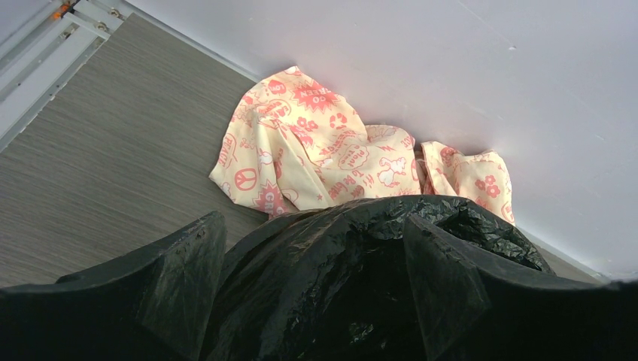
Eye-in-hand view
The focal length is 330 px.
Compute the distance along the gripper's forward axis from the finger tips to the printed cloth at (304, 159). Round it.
0.18 m

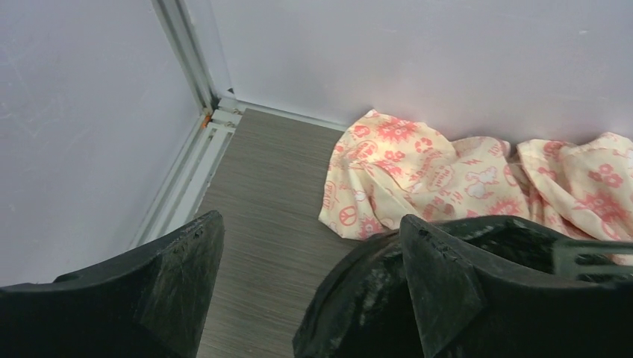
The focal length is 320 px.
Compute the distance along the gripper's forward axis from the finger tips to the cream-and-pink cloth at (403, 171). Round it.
0.24 m

